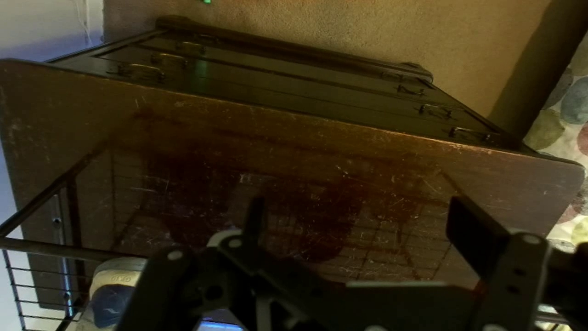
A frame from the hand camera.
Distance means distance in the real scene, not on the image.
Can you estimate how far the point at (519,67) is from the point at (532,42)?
The segment joining the point at (532,42) and the point at (519,67) has a length of 3.5 in.
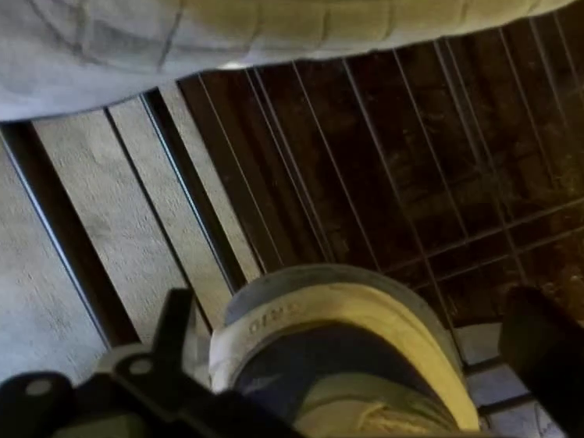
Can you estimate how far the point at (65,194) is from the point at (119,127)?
The segment joining the point at (119,127) and the point at (65,194) has a length of 46.2 in.
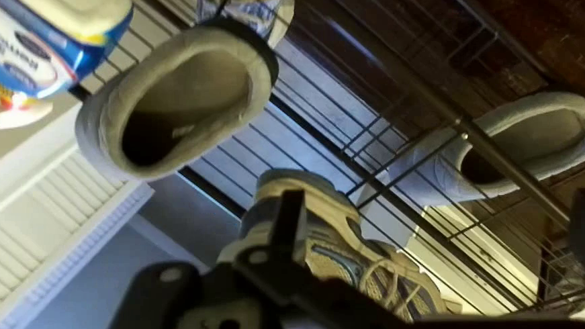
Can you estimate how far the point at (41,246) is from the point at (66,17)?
The segment joining the point at (66,17) and the point at (41,246) has a length of 40.6 in.
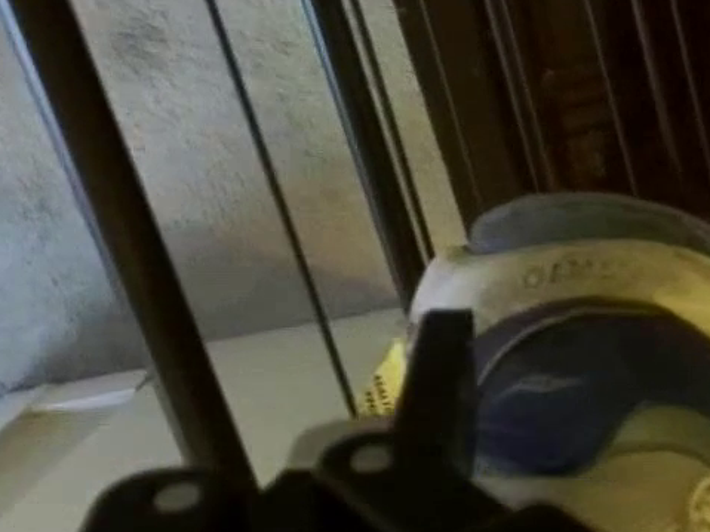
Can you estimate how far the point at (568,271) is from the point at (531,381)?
The segment joining the point at (531,381) and the point at (568,271) has a length of 1.3 in.
